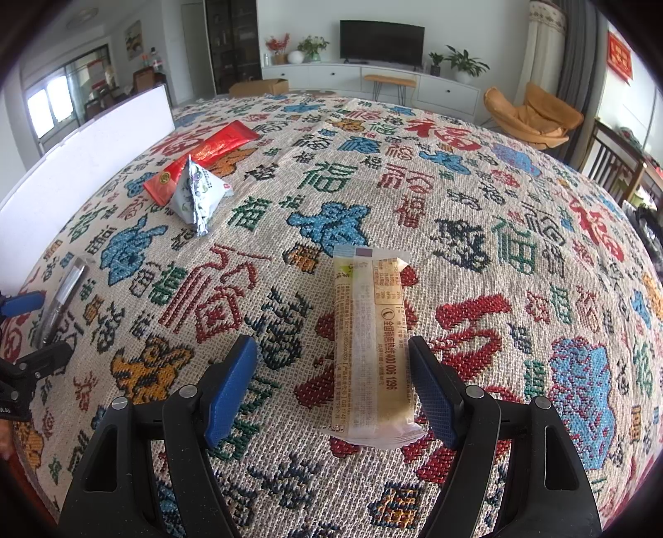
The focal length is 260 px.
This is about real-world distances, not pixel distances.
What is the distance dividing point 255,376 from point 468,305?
0.123 meters

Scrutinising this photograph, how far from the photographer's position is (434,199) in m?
0.181

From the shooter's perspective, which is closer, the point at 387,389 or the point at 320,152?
the point at 387,389

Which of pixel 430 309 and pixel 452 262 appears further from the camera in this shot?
pixel 452 262

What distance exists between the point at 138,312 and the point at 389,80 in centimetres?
259.7

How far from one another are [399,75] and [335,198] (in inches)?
103.55

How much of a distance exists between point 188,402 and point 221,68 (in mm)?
3761

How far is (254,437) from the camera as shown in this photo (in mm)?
92

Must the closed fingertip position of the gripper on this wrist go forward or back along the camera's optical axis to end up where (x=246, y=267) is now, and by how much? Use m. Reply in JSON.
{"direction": "forward", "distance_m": 0.024}

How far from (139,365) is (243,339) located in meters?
0.074

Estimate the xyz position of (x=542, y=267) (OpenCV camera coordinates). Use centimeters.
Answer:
(16.6, -0.5, 14.7)

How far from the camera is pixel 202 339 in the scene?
122mm

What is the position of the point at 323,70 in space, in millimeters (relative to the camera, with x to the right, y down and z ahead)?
(-47, -2178, 2089)

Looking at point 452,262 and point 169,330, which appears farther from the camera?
point 452,262

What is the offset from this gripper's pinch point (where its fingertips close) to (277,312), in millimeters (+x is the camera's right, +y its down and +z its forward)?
(-28, -16, 3)

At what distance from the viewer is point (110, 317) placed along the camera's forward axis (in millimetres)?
127

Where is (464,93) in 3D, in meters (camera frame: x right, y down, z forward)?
(1.324, -1.758, 1.762)

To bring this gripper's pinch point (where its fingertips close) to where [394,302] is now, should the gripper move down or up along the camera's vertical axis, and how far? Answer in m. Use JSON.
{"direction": "up", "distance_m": 0.023}

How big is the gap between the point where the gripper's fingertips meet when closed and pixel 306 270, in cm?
4.7

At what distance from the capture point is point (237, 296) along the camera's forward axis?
0.454 ft

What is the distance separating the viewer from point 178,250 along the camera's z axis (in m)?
0.164

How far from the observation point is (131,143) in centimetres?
28.1

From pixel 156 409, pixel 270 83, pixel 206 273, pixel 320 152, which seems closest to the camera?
pixel 156 409

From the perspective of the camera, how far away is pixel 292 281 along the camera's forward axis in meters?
0.145

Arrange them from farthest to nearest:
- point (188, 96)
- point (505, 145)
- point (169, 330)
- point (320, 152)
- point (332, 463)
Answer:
1. point (188, 96)
2. point (505, 145)
3. point (320, 152)
4. point (169, 330)
5. point (332, 463)

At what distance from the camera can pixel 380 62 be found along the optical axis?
194.7 centimetres

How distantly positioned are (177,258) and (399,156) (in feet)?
0.770
